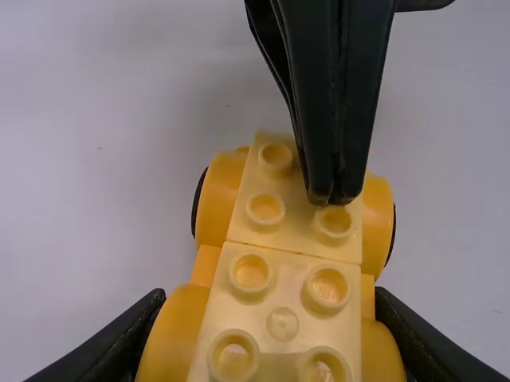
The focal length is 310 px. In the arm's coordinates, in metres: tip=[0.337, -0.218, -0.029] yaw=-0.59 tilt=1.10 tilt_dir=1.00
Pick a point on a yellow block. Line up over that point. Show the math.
Yellow block: at (282, 317)
Spot straight below the gripper: (263, 306)
Offset right in the picture ≈ 0.006 m
Offset up in the picture ≈ -0.012 m
Picture right, in the arm's axes = (cos(yaw), sin(yaw)) = (cos(-0.59), sin(-0.59)) = (0.831, -0.556)
Picture up, in the arm's axes = (-sin(yaw), cos(yaw)) = (0.556, 0.831)
Move = offset right × picture right + offset up × picture up = 0.006 × (0.831, -0.556) + (-0.012) × (0.556, 0.831) = (-0.002, -0.013) m
Target = tip + move = (0.337, -0.218) + (-0.002, -0.013) = (0.335, -0.231) m
Distance to move = √((-0.002)² + (-0.013)²) = 0.013 m
Lined up already (within 0.02 m)? 0.013 < 0.02, so yes
